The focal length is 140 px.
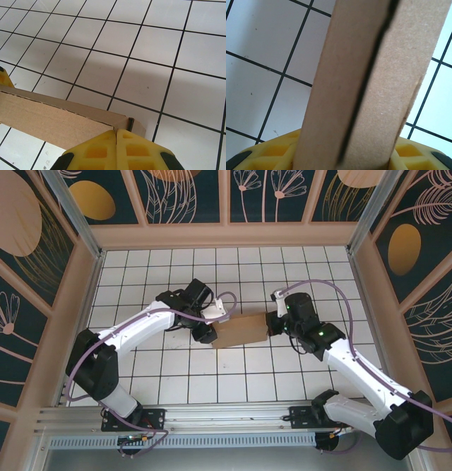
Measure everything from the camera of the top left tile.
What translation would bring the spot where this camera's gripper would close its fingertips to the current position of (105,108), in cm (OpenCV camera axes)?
(-1.7, 1.1, 19.4)

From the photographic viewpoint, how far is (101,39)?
360 mm

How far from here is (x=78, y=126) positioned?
0.358 ft

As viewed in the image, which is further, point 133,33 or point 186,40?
point 133,33

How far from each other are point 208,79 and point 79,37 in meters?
0.32

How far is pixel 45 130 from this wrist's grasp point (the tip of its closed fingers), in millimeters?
69

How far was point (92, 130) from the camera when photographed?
10.4 centimetres

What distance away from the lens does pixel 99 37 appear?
365 millimetres

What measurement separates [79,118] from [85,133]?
0.52 inches

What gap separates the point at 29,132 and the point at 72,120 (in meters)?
0.05

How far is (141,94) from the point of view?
28.2 cm

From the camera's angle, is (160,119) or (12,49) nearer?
(160,119)

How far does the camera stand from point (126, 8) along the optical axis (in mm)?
384

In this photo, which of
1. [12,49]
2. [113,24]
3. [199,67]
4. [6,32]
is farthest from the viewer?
[6,32]

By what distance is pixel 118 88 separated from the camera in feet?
0.97

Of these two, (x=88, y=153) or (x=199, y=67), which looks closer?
(x=88, y=153)

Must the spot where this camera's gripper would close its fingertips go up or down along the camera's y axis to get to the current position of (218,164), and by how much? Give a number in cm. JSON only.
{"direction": "down", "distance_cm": 8.5}

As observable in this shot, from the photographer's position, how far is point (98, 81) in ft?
1.03

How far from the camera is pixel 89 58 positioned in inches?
13.56

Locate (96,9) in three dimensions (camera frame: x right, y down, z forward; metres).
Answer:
(-0.049, -0.225, 0.408)

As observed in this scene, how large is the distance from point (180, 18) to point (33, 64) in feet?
1.30

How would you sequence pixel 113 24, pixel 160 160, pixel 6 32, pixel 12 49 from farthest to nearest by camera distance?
1. pixel 6 32
2. pixel 12 49
3. pixel 113 24
4. pixel 160 160

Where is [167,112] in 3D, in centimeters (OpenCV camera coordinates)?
(10.1, 4.9, 25.9)

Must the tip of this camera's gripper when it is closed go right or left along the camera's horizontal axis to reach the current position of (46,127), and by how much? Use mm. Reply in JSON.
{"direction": "left", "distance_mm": 61}

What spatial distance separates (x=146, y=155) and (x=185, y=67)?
0.27 meters

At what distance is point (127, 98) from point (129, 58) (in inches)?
3.74

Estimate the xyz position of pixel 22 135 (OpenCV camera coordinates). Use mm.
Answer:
(-198, 106, 300)
